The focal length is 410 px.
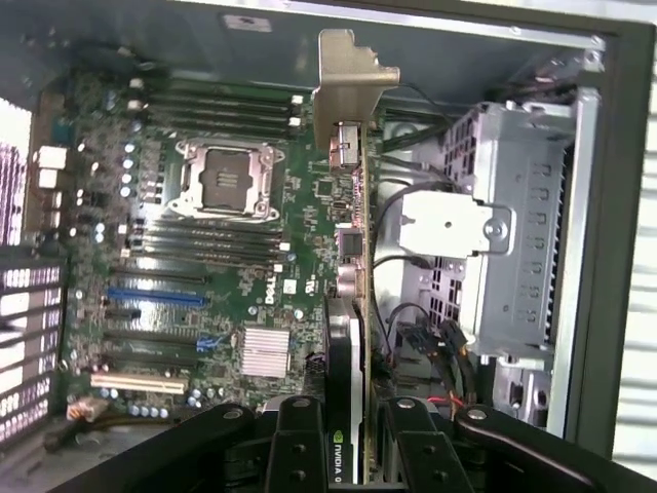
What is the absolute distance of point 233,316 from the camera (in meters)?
0.39

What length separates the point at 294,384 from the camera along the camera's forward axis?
0.39 metres

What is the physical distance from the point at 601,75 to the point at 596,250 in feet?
0.35

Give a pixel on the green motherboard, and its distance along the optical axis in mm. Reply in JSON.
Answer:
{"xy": [309, 205], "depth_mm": 386}

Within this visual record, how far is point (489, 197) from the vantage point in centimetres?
31.0

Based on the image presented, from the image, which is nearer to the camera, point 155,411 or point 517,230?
point 517,230

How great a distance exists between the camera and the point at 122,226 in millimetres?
362

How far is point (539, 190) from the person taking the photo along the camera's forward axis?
31.0cm

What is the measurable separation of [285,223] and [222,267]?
0.241ft

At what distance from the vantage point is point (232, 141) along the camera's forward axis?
38.1 centimetres

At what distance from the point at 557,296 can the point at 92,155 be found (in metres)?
0.42

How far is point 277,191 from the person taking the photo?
1.262 ft

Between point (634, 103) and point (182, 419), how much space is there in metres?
0.42

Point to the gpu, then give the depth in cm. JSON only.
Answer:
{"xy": [345, 349], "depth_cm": 13.3}

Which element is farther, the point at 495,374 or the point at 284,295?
the point at 284,295

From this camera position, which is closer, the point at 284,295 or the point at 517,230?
the point at 517,230

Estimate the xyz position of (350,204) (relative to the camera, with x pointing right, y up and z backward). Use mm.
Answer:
(22, 44, -383)

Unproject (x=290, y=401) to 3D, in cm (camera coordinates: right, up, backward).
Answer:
(-1.0, -4.0, -10.8)

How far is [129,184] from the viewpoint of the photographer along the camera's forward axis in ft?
1.25
